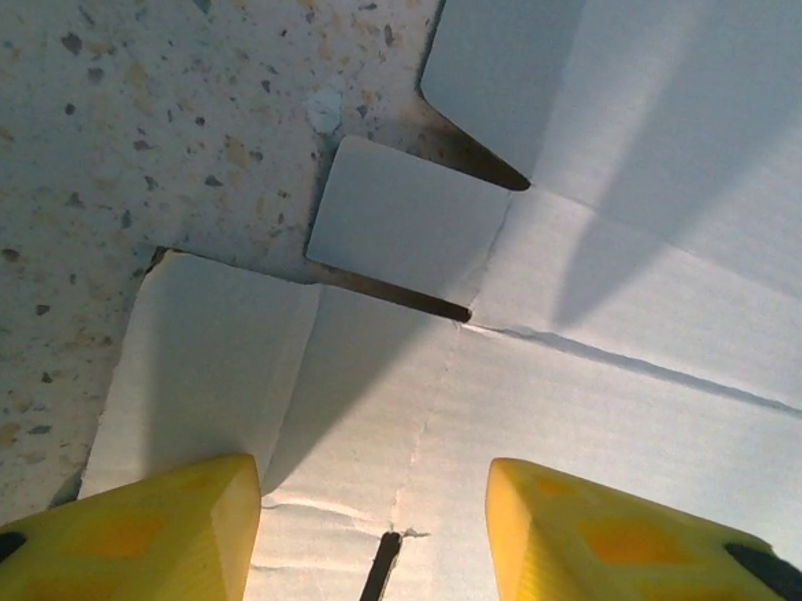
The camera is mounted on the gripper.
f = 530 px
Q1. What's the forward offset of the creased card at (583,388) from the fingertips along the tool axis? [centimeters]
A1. Estimated 2.7 centimeters.

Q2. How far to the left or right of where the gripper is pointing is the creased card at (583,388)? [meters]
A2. 0.046 meters right, approximately.

